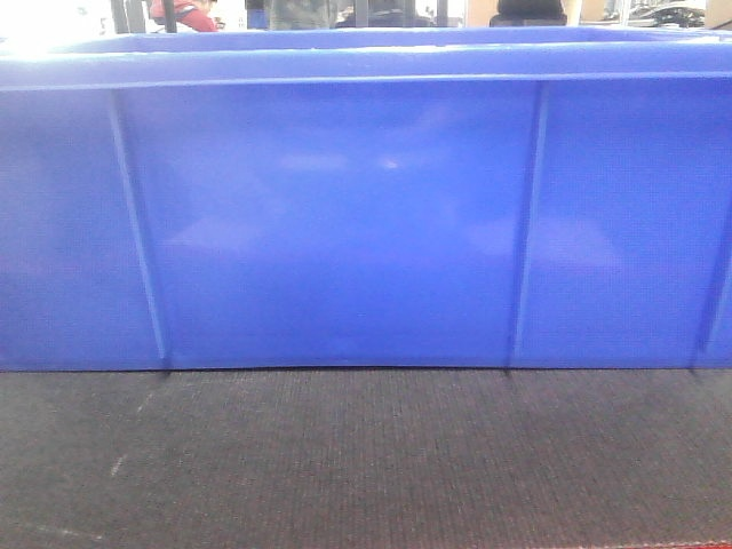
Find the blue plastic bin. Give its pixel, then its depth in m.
(453, 197), 0.274 m
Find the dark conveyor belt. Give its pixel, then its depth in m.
(275, 455), 0.262 m
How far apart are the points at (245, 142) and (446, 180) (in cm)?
9.7
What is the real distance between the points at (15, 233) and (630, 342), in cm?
33.2
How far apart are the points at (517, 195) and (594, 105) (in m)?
0.052
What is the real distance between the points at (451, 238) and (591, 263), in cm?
7.6
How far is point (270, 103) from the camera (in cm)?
25.9
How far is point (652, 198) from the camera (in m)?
0.277
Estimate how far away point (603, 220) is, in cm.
28.2
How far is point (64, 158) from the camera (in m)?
0.275
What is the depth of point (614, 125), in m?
0.262
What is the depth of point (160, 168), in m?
0.274
